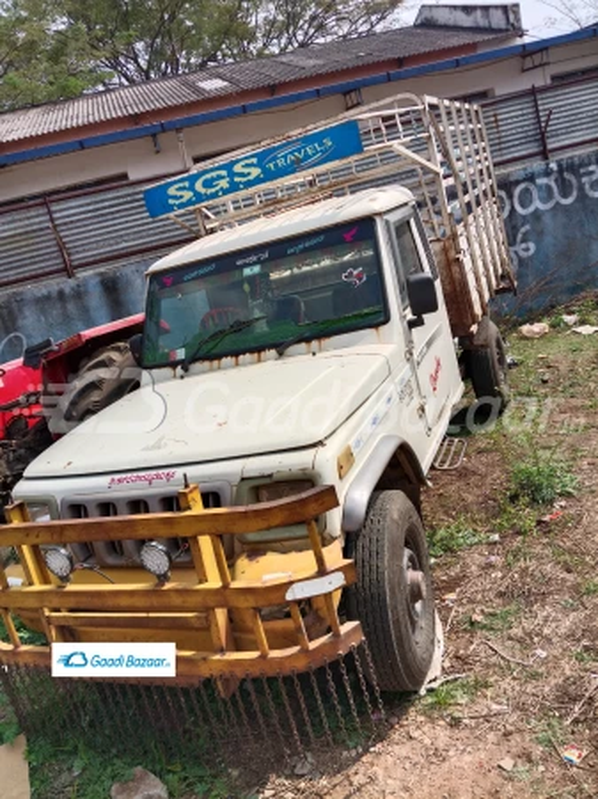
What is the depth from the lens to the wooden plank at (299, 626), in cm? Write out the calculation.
Edge pixels: (292, 602), (306, 649)
Actual span parallel to the image plane ~ 16.9 cm
Span in the image = sqrt((306 - 292)**2 + (649 - 602)**2) = 49 px
Focal length ~ 700 px
Distance = focal length * actual span / span in the image = 700 * 16.9 / 49 = 241.4 cm
